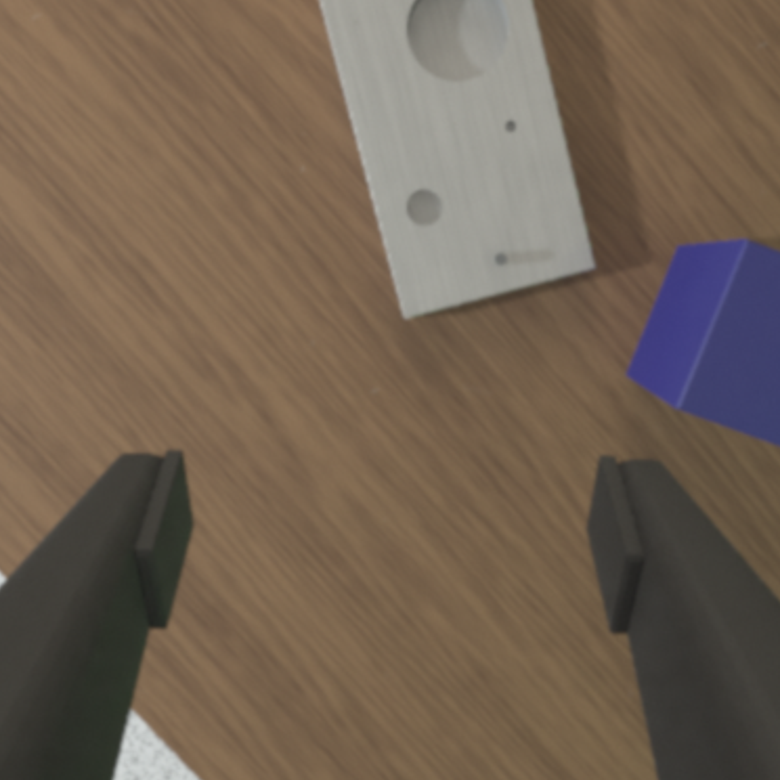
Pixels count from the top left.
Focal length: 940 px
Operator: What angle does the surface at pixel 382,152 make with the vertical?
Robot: 90°
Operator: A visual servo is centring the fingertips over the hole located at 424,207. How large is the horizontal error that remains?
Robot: 2 inches
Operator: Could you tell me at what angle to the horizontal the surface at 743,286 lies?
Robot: 1°
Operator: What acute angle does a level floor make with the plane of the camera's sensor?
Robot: 9°
